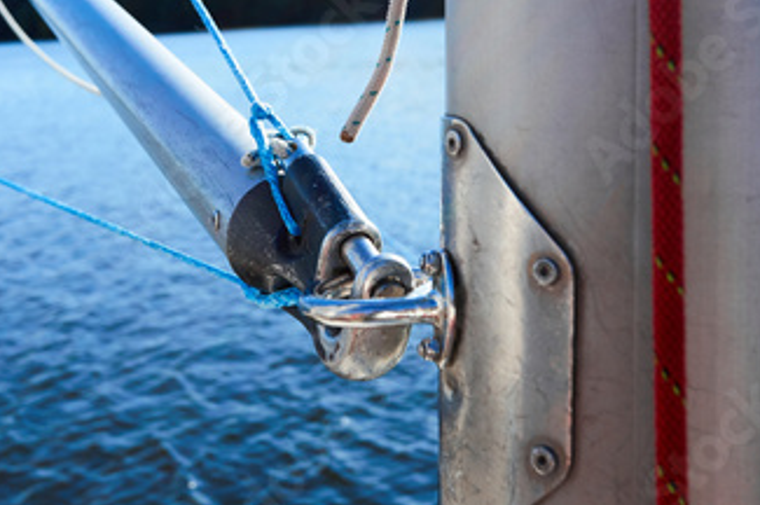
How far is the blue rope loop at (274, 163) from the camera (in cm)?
54.4
